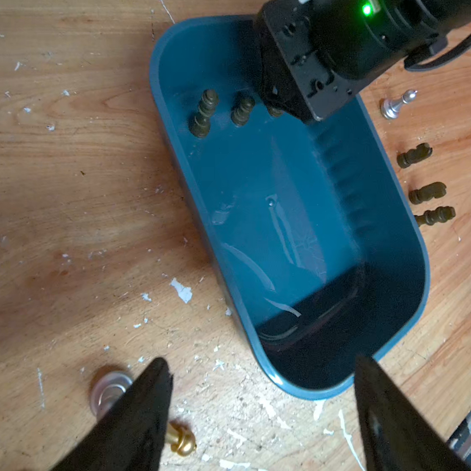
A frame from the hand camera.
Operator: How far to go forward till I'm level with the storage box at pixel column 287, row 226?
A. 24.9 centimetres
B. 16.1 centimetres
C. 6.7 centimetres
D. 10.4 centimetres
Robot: B.
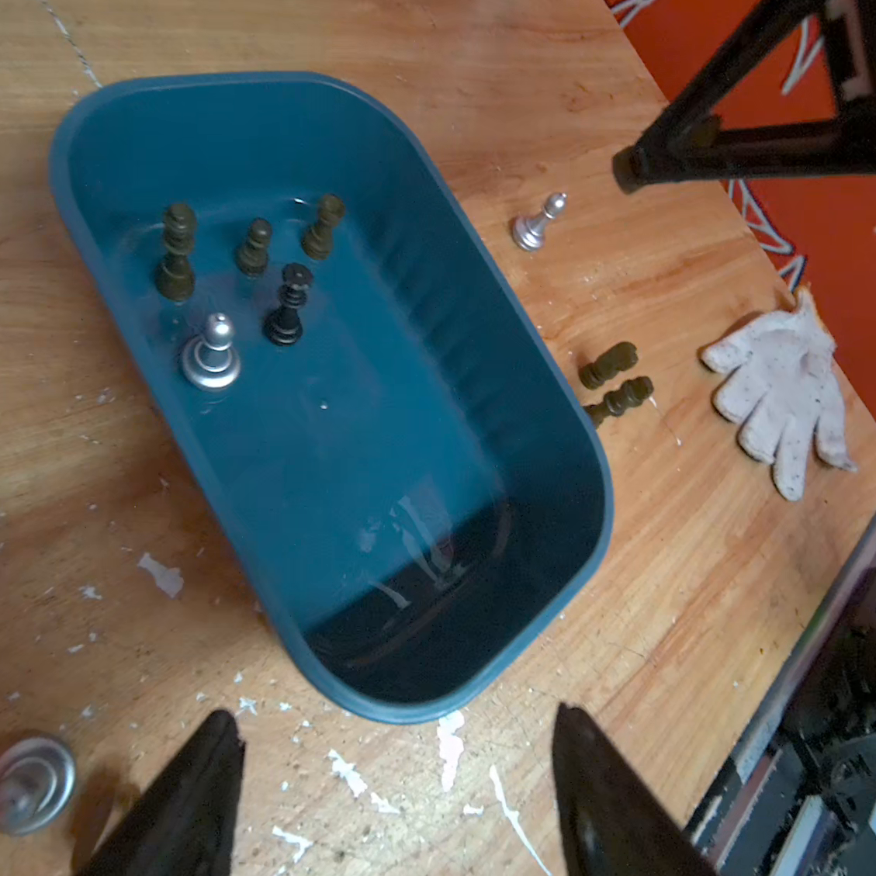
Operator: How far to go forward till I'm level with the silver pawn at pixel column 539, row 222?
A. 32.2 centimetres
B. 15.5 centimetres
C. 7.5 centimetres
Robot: A.
